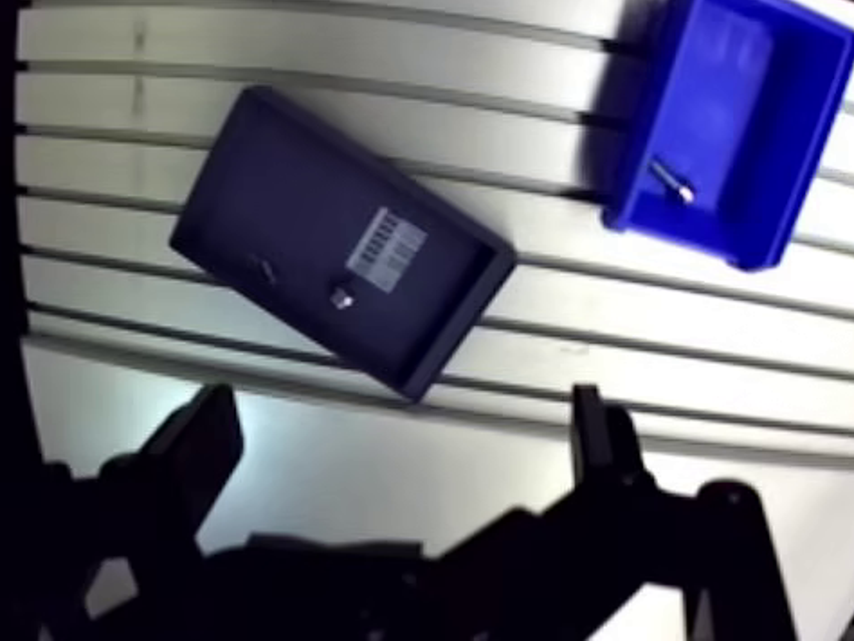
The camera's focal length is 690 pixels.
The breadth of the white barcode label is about 1.4 inches.
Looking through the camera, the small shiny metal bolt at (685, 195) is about 17.2 inches away.
